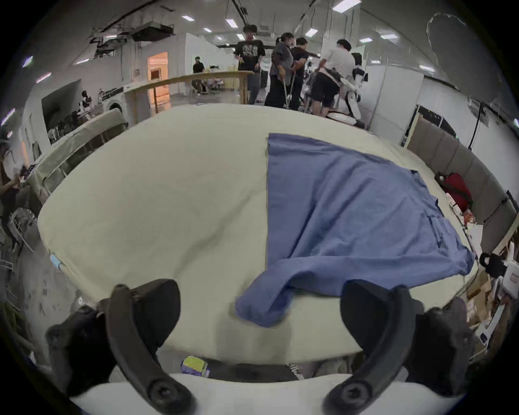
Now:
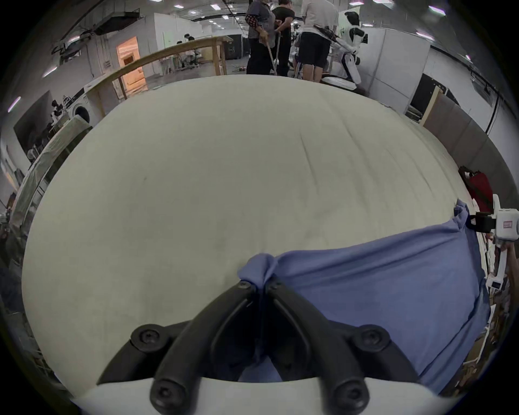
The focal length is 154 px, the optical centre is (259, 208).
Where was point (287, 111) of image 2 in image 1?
[294, 128]
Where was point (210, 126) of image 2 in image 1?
[255, 128]
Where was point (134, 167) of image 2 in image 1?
[215, 136]
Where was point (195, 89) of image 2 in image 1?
[235, 110]
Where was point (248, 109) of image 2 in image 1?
[272, 124]
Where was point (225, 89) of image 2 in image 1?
[256, 113]
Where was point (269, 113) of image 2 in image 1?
[284, 127]
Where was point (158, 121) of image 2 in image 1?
[219, 122]
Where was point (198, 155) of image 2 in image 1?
[252, 136]
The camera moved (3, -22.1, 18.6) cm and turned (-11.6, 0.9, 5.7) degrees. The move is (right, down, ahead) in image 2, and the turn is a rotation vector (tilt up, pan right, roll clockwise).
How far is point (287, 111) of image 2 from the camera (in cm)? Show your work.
Same point in image 1: (294, 128)
Lens distortion: too large to triangulate
Depth by eye ≈ 28.0 cm
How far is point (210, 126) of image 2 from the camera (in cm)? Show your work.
Same point in image 1: (255, 128)
Lens distortion: too large to triangulate
Depth by eye ≈ 23.8 cm
